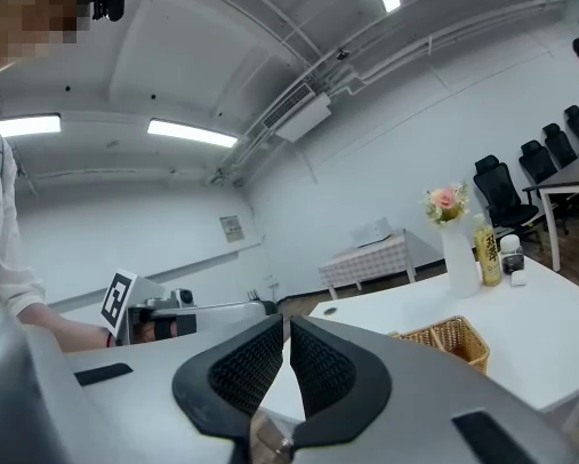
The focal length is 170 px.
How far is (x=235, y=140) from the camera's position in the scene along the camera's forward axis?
7.183ft

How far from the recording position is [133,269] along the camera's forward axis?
184.2cm

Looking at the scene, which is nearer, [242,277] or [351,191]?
[351,191]

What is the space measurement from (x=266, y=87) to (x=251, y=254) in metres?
3.015

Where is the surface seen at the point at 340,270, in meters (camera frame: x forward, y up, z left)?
(1.788, -0.410, -0.549)

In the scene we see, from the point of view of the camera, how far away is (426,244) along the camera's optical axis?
2.058 meters

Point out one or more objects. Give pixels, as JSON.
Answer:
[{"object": "box", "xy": [449, 338]}]

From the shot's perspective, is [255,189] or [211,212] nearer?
[211,212]

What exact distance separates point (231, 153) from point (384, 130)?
2.571 meters

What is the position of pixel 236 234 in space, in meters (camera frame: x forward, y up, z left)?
(3.417, -0.060, 1.064)

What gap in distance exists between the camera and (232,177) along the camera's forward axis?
3627mm

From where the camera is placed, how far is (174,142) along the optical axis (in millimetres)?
2206

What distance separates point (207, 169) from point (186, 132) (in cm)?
132.6

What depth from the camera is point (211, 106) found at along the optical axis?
205.0 centimetres

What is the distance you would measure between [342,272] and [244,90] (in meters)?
2.731

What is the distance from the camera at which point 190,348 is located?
0.062 m

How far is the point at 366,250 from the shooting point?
1.762m

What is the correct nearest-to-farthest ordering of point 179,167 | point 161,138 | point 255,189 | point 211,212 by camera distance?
point 161,138 < point 179,167 < point 211,212 < point 255,189
